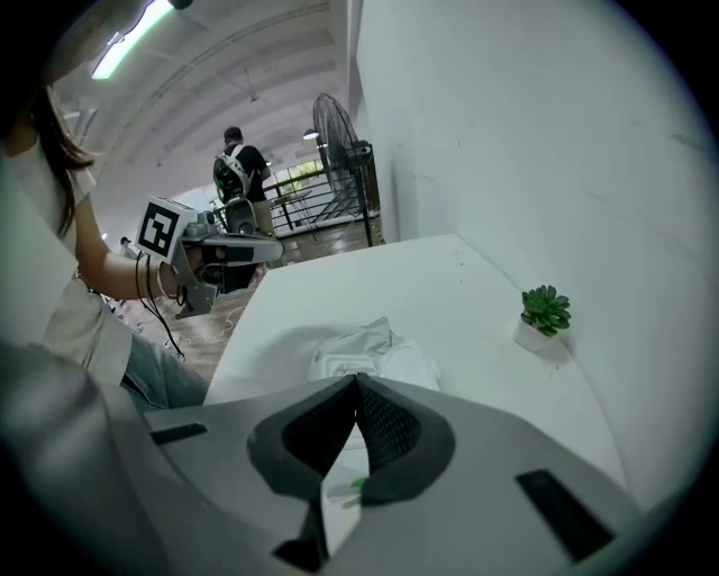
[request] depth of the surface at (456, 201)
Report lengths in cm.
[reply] 41.2 centimeters
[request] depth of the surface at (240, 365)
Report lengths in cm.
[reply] 24.8 centimeters
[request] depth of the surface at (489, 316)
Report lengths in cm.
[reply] 23.3 centimeters
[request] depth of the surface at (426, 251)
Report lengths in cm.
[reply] 40.8 centimeters
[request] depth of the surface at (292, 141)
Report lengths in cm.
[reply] 310.6 centimeters
